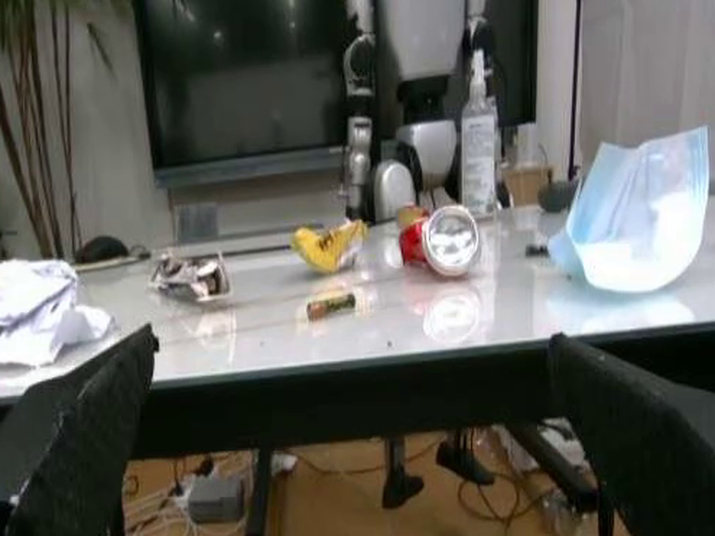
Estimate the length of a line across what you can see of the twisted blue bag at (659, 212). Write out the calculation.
Actual size ≈ 9.7 cm
Edge pixels: (590, 175), (702, 235)
Size in pixels = √((702 - 590)² + (235 - 175)²) = 127 px
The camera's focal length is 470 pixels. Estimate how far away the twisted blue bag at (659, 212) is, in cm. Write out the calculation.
Depth = focal length × actual size / size in pixels = 470 × 9.7 / 127 = 35.9 cm
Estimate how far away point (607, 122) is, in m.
1.894
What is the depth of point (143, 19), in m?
2.350
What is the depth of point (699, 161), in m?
0.366
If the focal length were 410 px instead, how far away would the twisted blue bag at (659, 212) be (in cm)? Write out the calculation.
Depth = focal length × actual size / size in pixels = 410 × 9.7 / 127 = 31.3 cm
